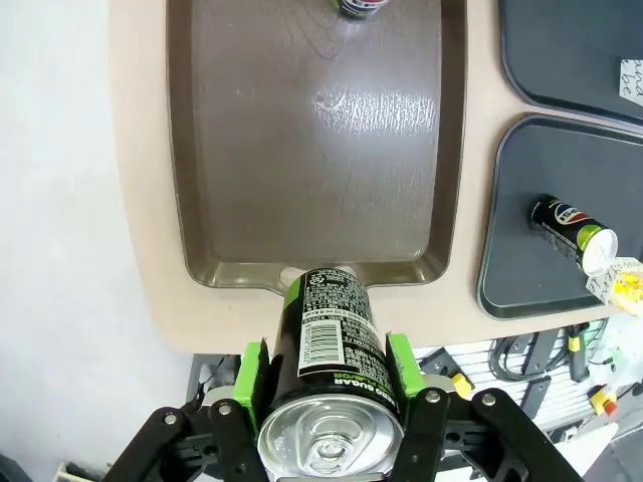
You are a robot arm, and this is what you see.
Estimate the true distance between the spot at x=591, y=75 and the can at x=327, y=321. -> Looks like 43.9 centimeters.
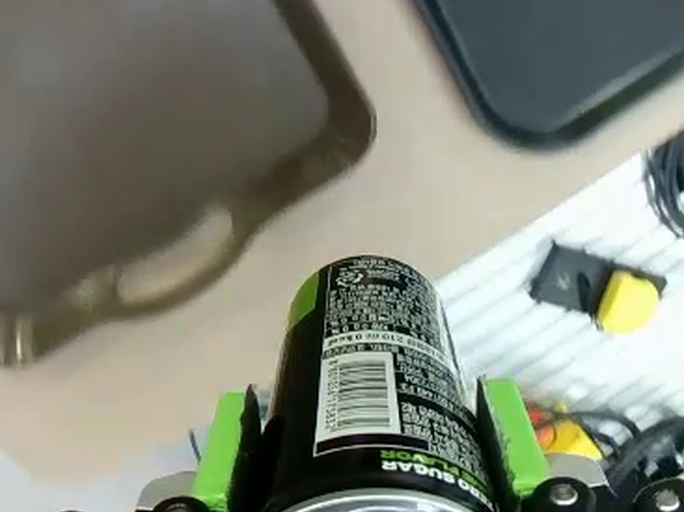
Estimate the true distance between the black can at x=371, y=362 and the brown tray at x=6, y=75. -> Looks like 29.4 centimeters.
